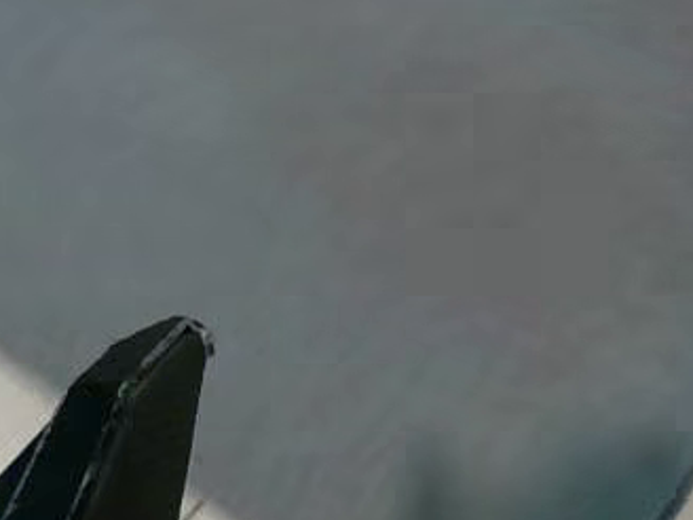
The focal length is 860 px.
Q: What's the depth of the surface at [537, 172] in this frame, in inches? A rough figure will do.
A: 10 in.
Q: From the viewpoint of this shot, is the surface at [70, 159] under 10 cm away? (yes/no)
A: No.
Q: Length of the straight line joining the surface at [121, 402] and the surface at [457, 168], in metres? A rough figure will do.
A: 0.18 m.
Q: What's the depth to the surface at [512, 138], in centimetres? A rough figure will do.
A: 25 cm.
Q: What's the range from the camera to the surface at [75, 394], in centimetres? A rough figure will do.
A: 9 cm.
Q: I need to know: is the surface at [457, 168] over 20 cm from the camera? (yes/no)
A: Yes.
